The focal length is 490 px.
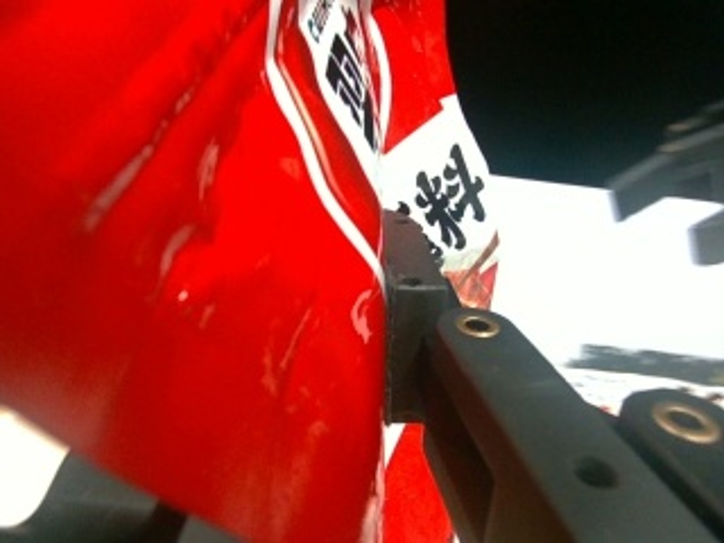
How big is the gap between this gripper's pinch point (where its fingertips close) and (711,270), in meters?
0.428

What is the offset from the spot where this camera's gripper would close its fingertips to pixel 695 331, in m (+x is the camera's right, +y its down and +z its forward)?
(0.245, 0.049, 0.264)

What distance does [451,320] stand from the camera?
7.9cm

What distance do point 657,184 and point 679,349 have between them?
5.55 inches

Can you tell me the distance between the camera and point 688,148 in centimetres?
27.8

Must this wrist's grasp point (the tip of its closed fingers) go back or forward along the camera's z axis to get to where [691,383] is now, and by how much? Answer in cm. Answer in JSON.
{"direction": "forward", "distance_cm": 22.4}

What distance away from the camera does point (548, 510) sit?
0.048m

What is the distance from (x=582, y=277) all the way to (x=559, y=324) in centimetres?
6.5

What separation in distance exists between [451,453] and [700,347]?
36.2 centimetres

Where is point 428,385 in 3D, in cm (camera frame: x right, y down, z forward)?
(1.1, 1.9, 8.3)

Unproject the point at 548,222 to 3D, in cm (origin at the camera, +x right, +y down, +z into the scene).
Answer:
(18.6, -4.9, 50.3)

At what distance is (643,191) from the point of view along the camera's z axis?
0.287 m

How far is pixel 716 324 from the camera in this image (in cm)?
37.5

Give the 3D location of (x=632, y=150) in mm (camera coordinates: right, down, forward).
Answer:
(332, -149, 621)

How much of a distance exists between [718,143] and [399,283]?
27.6cm

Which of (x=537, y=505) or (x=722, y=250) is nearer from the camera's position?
(x=537, y=505)

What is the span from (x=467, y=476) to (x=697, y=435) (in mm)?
29

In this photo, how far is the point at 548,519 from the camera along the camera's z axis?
0.048 meters

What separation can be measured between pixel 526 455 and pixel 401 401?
3.7cm

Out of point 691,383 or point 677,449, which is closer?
point 677,449

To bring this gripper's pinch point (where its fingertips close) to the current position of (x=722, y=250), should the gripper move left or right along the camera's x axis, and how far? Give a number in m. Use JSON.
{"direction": "right", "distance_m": 0.169}

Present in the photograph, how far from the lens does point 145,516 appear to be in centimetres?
4.7

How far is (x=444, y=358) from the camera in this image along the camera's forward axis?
0.073 metres

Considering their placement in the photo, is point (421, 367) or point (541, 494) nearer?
point (541, 494)

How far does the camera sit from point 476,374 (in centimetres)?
6.6

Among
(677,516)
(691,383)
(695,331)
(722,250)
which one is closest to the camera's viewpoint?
(677,516)

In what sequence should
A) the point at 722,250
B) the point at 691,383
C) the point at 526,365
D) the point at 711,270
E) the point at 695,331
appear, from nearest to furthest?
the point at 526,365
the point at 722,250
the point at 691,383
the point at 695,331
the point at 711,270
